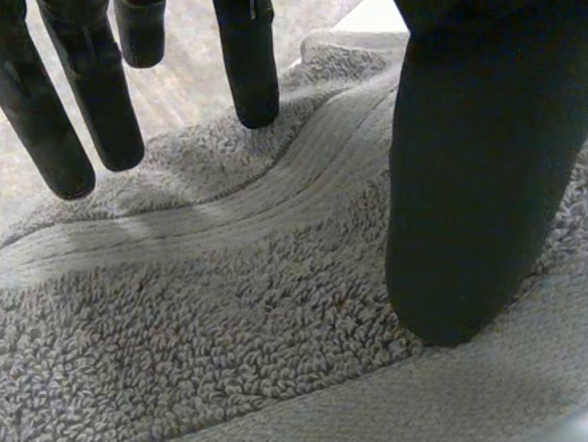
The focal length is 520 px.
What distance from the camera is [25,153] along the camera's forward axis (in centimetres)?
45.9

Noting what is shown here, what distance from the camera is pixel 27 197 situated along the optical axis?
0.46 meters

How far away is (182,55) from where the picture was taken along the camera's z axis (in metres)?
0.54

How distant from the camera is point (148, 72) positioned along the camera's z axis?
520mm

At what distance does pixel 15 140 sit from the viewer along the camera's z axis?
1.490 feet

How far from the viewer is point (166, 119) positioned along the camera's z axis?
53.1cm

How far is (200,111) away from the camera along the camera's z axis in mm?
552
